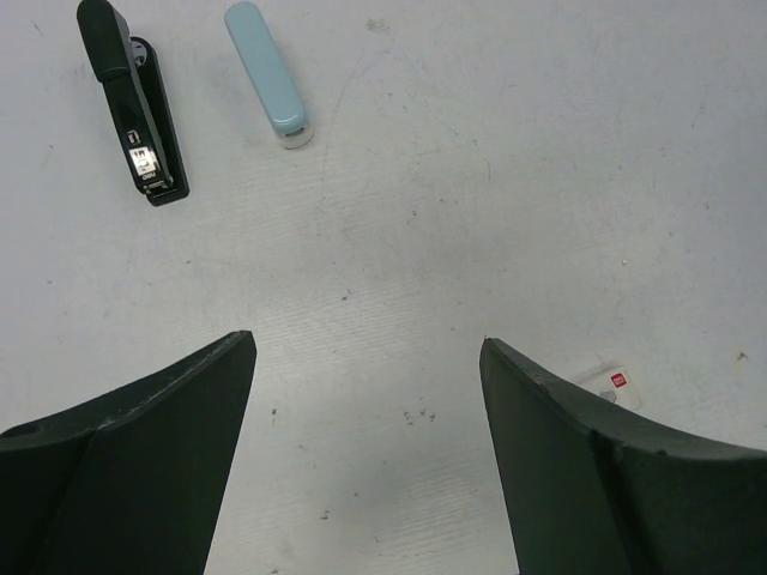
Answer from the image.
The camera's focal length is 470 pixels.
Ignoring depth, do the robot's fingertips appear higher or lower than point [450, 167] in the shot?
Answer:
In the shot, the robot's fingertips appear lower than point [450, 167].
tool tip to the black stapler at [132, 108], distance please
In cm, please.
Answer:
I'd put it at 30.5 centimeters.
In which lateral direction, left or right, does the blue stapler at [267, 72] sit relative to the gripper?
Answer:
Should be left.
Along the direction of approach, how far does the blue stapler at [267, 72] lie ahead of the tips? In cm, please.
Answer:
Still 27.1 centimeters.
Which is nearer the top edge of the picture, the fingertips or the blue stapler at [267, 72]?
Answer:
The blue stapler at [267, 72] is closer to the top edge than the fingertips.
